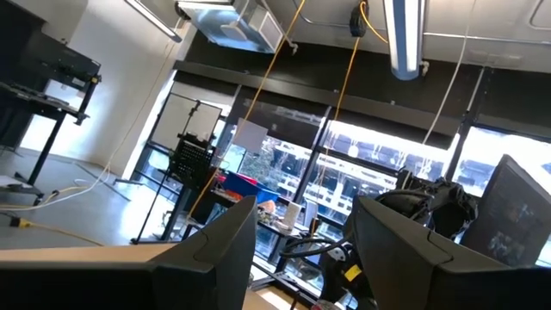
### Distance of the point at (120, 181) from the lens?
4.38m

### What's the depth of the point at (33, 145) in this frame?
3.75m

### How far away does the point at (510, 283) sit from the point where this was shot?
0.04m

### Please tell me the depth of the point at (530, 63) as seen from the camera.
2.65m

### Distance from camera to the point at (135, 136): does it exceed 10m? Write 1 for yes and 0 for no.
0

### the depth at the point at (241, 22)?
3.33m

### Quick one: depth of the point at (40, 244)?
2.07m

